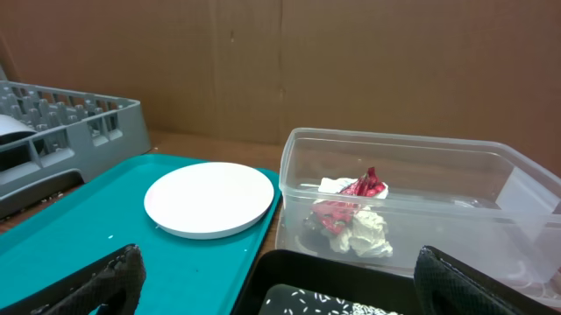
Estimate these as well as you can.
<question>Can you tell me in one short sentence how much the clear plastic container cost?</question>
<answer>I can't tell its price from a photo.</answer>
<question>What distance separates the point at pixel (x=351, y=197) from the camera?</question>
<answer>The point at pixel (x=351, y=197) sits about 28 cm away.</answer>
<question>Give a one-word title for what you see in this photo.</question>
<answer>Tabletop</answer>
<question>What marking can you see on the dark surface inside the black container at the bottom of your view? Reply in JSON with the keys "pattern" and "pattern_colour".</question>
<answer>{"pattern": "speckles", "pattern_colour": "white"}</answer>
